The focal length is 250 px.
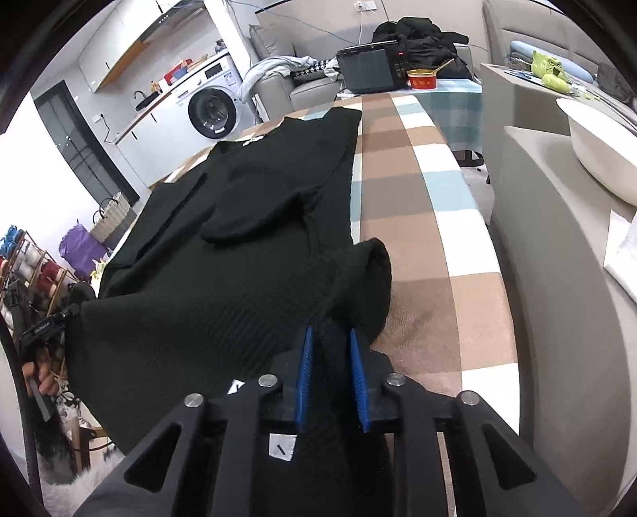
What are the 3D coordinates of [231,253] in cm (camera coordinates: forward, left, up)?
(23.6, 9.9, 2.1)

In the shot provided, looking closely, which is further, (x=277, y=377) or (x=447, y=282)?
(x=447, y=282)

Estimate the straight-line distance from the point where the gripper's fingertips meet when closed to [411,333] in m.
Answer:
0.051

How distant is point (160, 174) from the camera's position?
7.181 ft

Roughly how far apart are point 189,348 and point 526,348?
0.931 ft

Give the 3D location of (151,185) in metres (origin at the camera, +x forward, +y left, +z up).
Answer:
(2.323, 2.228, 1.128)

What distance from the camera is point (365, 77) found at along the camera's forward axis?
0.702 meters

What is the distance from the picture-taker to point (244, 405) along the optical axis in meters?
0.065

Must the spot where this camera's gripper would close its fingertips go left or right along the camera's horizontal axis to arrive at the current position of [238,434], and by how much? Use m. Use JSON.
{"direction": "left", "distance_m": 0.026}

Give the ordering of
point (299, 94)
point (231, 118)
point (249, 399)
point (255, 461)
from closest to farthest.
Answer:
point (255, 461)
point (249, 399)
point (299, 94)
point (231, 118)

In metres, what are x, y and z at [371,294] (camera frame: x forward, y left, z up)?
(0.139, -0.025, -0.011)

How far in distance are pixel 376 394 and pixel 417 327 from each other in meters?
0.079

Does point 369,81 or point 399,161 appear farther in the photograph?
point 369,81

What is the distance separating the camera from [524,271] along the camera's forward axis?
17.0 centimetres

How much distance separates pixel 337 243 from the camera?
0.193 meters

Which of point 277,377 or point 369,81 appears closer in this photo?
point 277,377

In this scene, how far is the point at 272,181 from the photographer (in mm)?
281

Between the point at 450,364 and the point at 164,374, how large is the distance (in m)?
0.218

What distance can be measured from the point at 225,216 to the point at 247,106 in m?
1.797

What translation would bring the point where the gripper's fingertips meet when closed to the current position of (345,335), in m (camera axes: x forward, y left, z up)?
(-0.007, -0.008, 0.005)

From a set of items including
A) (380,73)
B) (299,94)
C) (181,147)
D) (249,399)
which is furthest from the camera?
(181,147)

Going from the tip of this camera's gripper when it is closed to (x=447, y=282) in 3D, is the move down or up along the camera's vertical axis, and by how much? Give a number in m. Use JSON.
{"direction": "up", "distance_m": 0.031}

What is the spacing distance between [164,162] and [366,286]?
2915mm

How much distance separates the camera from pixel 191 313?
160 millimetres

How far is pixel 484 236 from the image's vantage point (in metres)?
0.162

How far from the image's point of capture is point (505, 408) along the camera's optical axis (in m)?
0.094

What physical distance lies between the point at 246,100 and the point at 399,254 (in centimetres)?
171.6
